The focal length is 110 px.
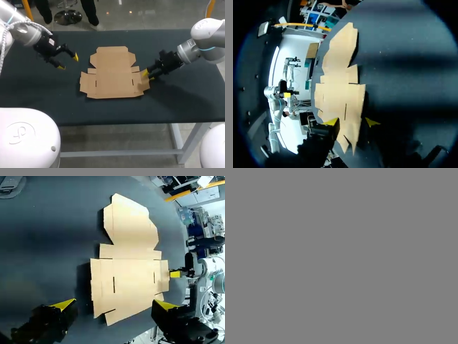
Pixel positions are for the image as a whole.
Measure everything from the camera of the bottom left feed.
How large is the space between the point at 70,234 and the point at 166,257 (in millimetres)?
432

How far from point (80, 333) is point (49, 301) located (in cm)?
11.2

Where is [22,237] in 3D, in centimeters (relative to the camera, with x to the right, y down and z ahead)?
(-18.3, -4.6, 16.3)

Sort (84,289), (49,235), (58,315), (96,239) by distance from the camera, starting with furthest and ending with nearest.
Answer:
(96,239) → (84,289) → (49,235) → (58,315)

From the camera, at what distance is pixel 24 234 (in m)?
0.165

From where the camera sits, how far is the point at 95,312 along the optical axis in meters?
0.240

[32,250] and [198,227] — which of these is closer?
[32,250]

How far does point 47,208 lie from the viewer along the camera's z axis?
196mm

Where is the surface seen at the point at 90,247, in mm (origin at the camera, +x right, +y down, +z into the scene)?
(-52, -31, 255)

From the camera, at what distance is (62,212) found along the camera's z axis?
0.218m

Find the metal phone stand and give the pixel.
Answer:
[11,183]

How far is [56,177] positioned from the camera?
205mm

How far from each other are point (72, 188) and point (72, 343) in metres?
0.403

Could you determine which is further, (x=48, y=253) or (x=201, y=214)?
(x=201, y=214)

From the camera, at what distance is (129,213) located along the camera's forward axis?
343 mm

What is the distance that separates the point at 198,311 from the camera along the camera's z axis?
1.057 metres

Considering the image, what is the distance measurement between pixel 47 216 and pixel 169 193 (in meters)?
3.929

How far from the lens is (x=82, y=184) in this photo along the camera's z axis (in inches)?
9.93
